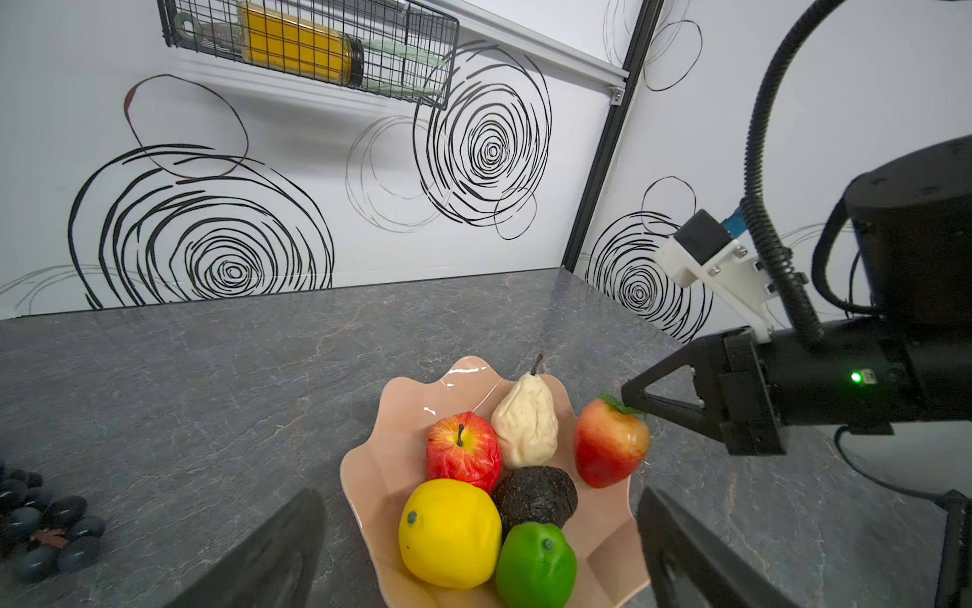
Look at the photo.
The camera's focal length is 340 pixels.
[INFO] the yellow lemon at (450,528) along-axis distance ahead of gripper: 72 millimetres
[INFO] Vertical end effector aim correction toward the yellow lemon at (450,528) (wrist cam): down
[INFO] the dark avocado at (534,495) along-axis distance ahead of gripper: 118 millimetres
[INFO] lateral correction for the red apple at (463,457): left
[INFO] the yellow lemon at (450,528) side relative to gripper (left/right): left
[INFO] sensor-to-red apple at (463,457) distance: 278 millimetres
